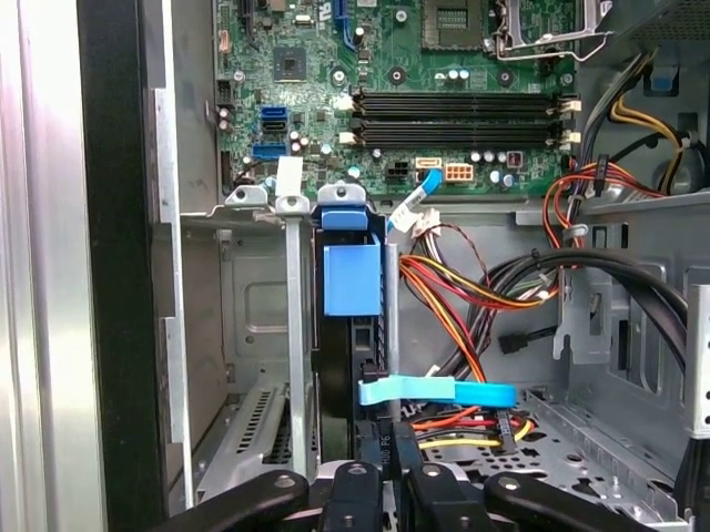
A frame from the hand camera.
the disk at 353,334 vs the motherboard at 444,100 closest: the disk
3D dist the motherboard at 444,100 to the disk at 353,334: 19.8 cm
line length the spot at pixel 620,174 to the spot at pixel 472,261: 10.8 cm
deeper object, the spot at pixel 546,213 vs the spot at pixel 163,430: the spot at pixel 546,213
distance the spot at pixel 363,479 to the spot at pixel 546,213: 24.5 cm
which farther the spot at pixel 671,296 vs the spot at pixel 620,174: the spot at pixel 620,174
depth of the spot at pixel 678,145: 26.3 cm
